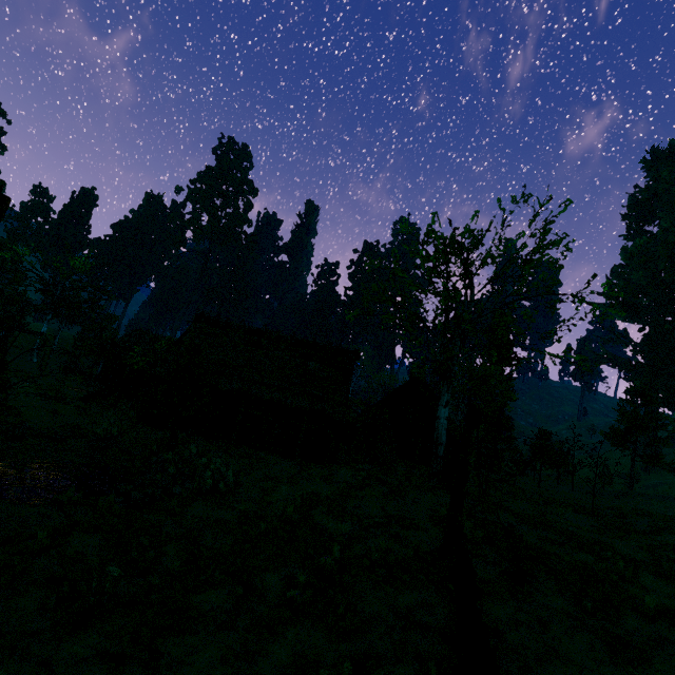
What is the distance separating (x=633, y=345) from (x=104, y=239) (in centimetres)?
10475

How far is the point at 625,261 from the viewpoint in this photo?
69.0 meters

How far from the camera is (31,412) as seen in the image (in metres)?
18.0

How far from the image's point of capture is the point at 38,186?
202ft

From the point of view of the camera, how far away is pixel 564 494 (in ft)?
111

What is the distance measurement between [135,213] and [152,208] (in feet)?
12.9

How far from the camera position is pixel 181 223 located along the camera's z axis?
7088 cm

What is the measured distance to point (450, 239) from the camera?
17969mm

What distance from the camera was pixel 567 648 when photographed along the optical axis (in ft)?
19.0

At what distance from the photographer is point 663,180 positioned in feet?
198

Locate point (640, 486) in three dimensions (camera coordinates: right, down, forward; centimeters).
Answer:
(4397, 2164, 4894)

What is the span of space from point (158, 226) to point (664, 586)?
8998 centimetres

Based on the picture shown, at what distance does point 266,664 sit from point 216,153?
86113mm

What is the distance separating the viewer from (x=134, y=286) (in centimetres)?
7544

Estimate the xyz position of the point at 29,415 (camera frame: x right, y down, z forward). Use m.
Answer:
(-16.22, 4.08, 17.75)

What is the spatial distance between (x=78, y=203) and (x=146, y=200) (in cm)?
1288

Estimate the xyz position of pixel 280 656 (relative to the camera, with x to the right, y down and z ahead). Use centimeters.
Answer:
(-91, 503, 532)
